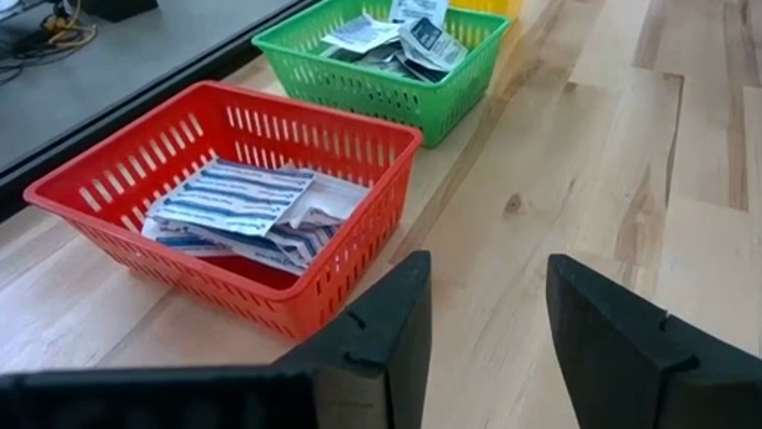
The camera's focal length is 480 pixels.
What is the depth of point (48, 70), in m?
2.274
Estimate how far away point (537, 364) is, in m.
0.210
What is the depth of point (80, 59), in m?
2.345
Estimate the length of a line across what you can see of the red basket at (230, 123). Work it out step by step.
True size ≈ 15.2 cm
Edge pixels: (115, 134), (382, 245)
Size in pixels = √((382 − 115)² + (245 − 134)²) = 289 px
